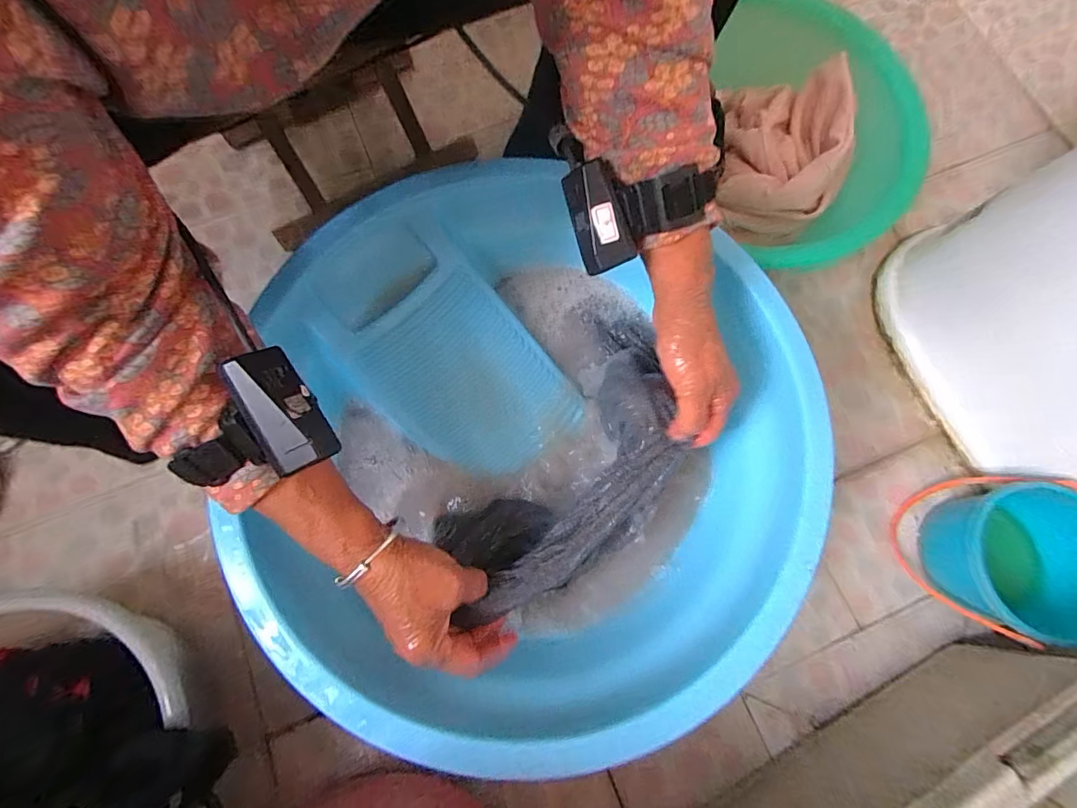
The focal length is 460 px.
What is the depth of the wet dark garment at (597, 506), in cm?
40.5
